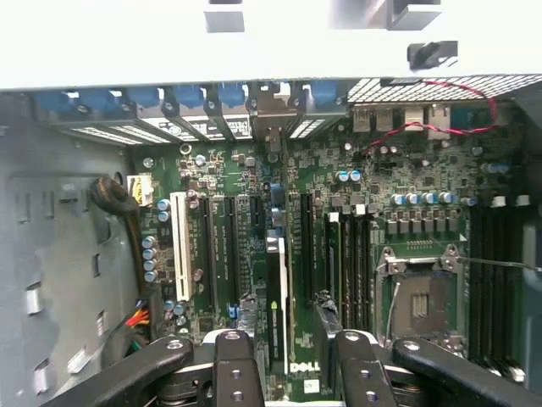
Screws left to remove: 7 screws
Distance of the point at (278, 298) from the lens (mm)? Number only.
206
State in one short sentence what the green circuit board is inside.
The green circuit board is inside a metal computer case.
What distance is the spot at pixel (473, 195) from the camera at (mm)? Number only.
278
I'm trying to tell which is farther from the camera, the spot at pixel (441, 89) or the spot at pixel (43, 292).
spot at pixel (441, 89)
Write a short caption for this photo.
Robot gripper reaching into an open desktop computer
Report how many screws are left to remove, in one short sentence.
There are 7 screws left to remove.
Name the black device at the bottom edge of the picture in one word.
Gripper
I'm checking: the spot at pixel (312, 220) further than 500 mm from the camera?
No.
